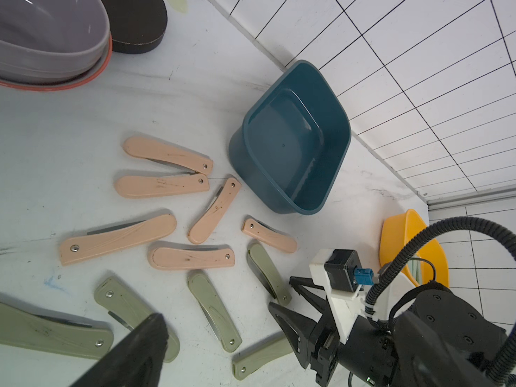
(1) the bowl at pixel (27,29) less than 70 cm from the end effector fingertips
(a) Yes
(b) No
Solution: (a)
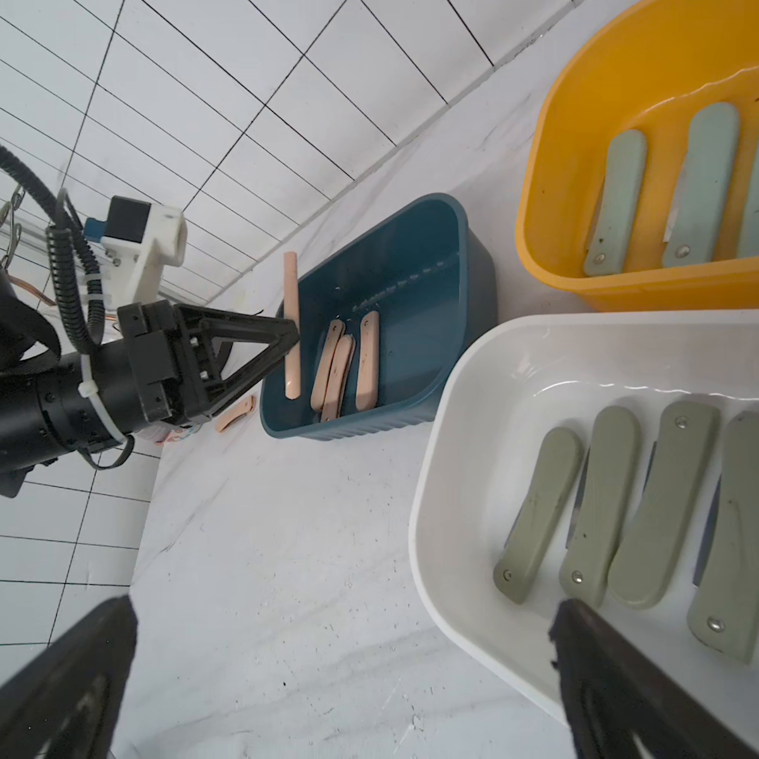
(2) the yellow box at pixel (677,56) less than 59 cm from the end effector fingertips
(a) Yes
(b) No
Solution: (a)
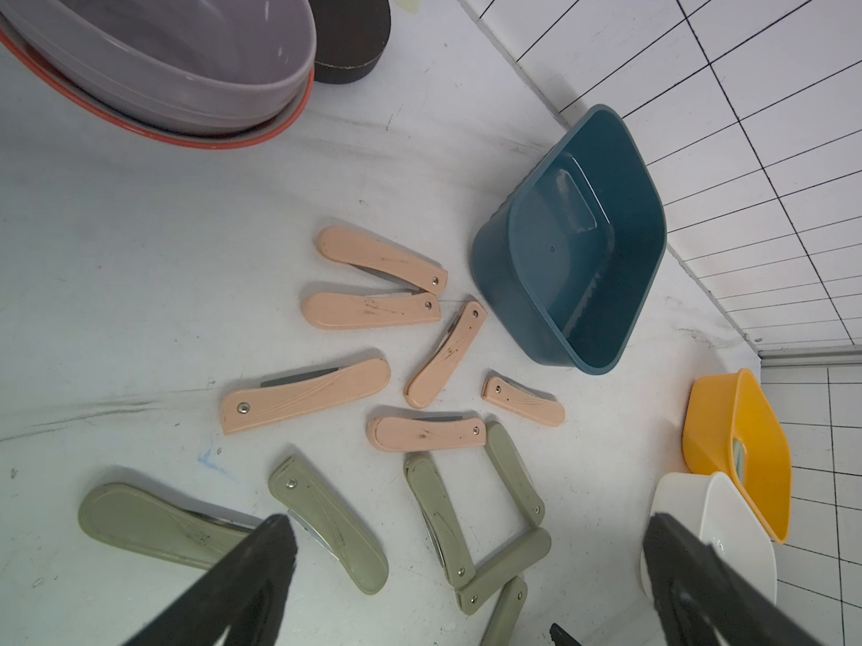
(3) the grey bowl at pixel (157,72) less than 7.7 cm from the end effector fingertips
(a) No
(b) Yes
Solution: (a)
